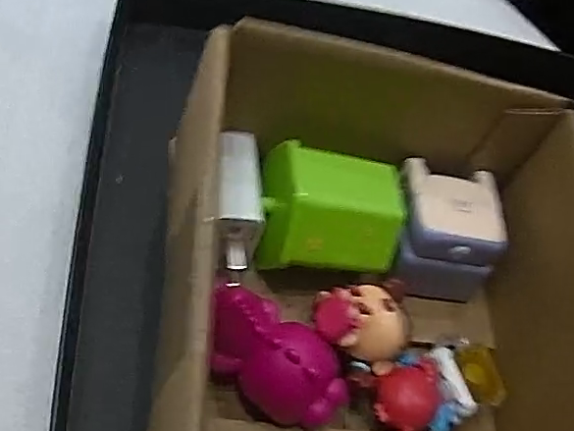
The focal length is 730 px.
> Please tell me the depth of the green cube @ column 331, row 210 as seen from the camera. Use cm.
~28.3 centimetres
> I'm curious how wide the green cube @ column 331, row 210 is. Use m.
~0.058 metres
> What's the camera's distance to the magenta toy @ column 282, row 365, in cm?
~26.6 centimetres
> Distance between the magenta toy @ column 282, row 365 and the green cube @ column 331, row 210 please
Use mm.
~65 millimetres
